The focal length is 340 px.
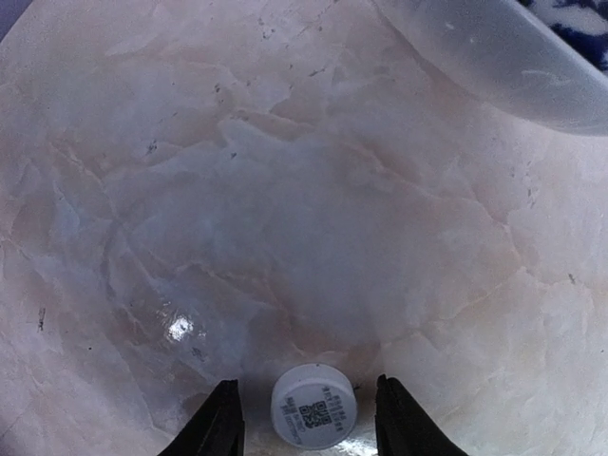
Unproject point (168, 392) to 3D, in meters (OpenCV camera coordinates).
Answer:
(-0.045, 0.054, 0.095)

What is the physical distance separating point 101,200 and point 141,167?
0.018 meters

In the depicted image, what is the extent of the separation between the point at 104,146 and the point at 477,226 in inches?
4.87

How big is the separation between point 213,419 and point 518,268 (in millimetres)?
105

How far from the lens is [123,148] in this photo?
95 mm

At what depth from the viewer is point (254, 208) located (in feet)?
0.315

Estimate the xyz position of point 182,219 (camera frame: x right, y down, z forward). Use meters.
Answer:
(-0.036, -0.003, 0.095)

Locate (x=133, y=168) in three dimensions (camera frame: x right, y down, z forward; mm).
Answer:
(-54, -19, 95)

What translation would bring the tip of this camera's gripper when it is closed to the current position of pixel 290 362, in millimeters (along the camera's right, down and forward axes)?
(-6, -10, 2)

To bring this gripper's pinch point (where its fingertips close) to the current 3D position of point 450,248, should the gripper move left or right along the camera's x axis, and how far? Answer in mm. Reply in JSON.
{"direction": "right", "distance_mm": 44}

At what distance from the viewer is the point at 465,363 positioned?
9.8 cm

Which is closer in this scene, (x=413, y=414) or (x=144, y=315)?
(x=413, y=414)

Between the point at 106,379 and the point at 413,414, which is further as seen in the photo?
the point at 106,379

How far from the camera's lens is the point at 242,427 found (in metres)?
0.094

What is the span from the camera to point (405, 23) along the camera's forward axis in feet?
0.299

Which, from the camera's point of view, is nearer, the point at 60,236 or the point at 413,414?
the point at 413,414

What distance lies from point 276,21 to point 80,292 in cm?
11.2

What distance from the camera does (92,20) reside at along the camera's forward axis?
0.309ft

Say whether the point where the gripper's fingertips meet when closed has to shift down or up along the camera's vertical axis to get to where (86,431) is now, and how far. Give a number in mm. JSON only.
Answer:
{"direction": "down", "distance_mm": 28}

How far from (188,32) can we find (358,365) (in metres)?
0.122

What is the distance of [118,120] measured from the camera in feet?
0.311

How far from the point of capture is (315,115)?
0.097 meters

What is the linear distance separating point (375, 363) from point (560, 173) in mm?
97

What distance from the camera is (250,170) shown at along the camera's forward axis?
0.096m

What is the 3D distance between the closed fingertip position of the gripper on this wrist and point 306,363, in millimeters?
10
